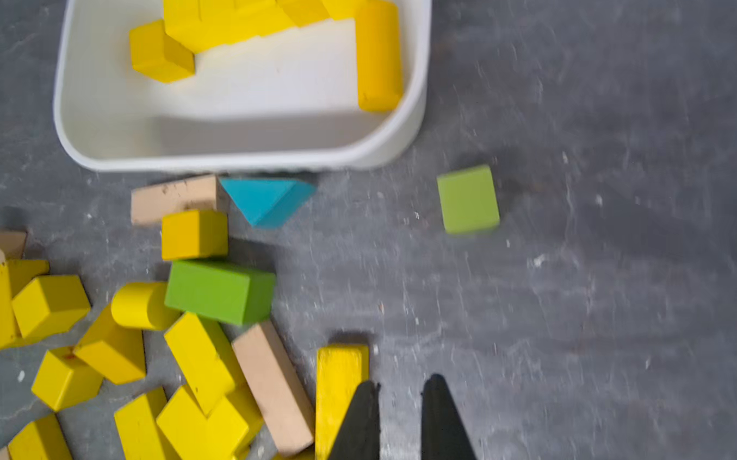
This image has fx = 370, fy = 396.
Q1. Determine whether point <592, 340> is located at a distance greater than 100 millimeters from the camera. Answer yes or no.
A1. yes

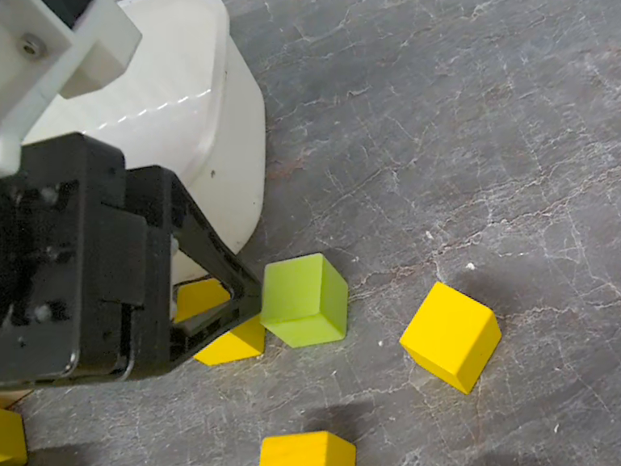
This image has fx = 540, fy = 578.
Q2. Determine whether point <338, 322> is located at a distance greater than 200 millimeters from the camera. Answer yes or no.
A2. yes

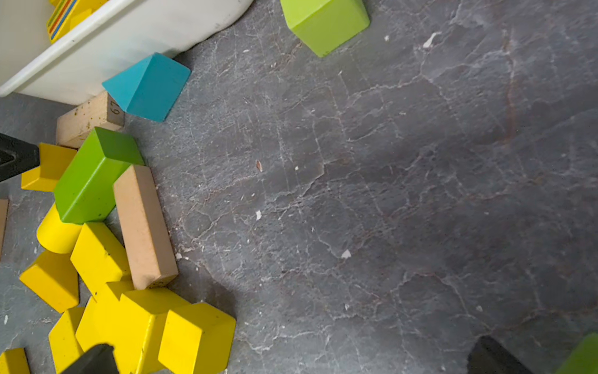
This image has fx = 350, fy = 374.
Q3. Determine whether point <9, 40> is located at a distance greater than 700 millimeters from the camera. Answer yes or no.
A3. no

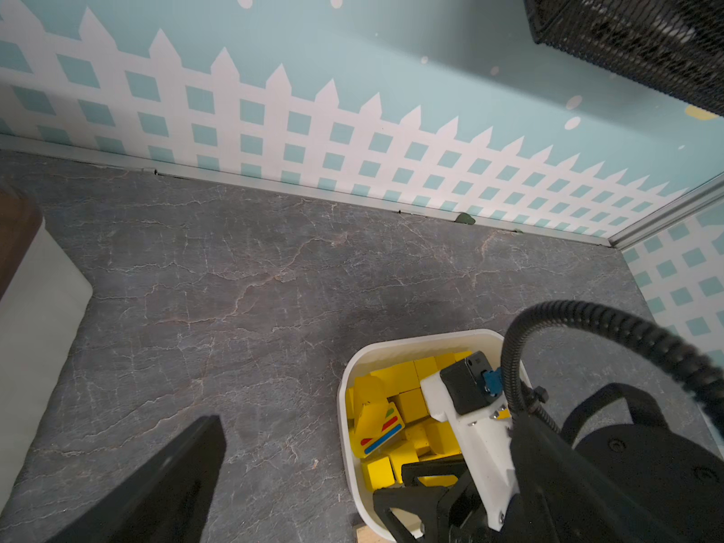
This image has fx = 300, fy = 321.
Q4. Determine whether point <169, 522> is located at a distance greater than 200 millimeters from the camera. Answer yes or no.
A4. no

